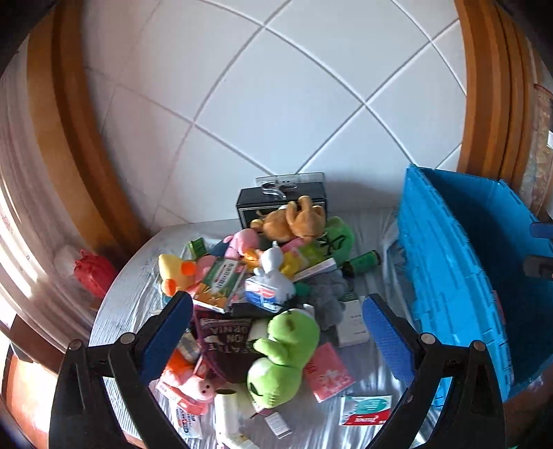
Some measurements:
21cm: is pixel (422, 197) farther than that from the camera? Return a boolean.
true
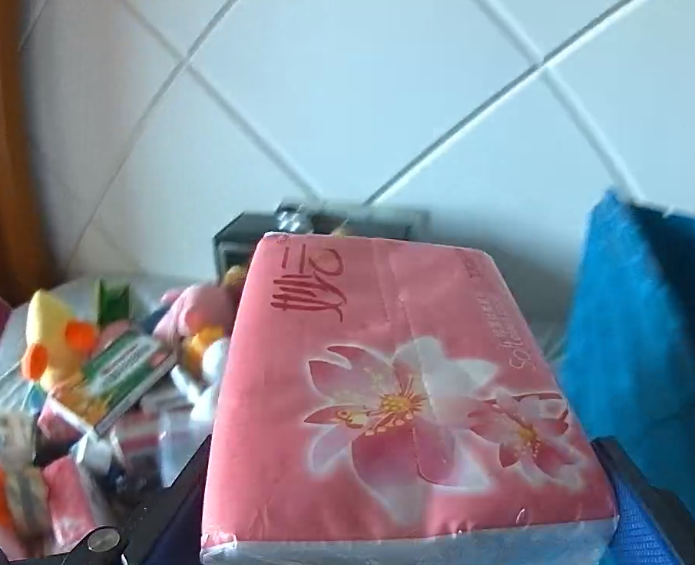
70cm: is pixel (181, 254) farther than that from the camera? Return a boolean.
true
